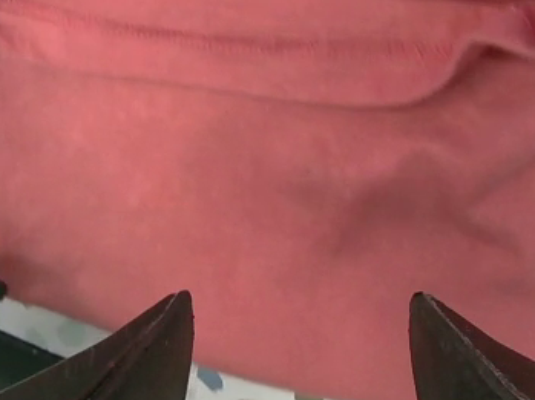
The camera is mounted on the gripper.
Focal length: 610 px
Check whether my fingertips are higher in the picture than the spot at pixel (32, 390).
Yes.
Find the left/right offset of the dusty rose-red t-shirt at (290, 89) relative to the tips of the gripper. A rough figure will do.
Left 4 mm.
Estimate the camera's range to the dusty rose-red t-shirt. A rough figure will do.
198 mm.
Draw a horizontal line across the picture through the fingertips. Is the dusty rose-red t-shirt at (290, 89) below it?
No.
